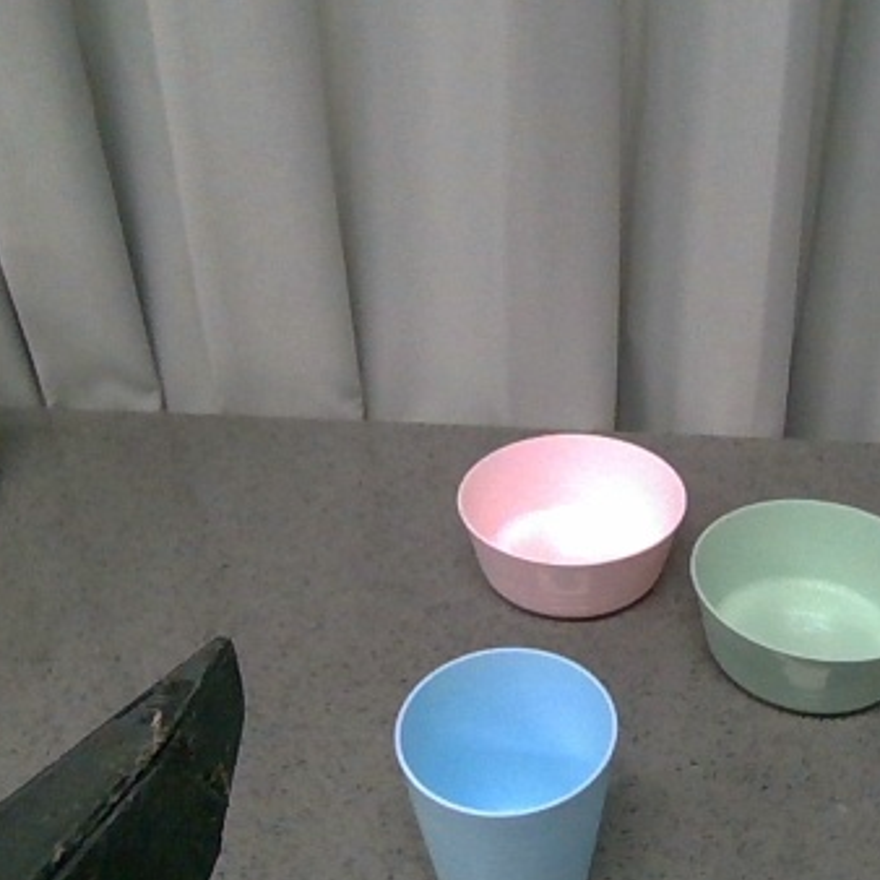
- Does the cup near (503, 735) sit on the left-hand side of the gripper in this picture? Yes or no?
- Yes.
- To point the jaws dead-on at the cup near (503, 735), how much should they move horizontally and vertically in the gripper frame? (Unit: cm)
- Move the gripper 3.2 centimeters to the left and 23.9 centimeters down.
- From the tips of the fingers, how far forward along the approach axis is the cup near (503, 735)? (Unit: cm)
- 22.0 centimeters along the approach axis.
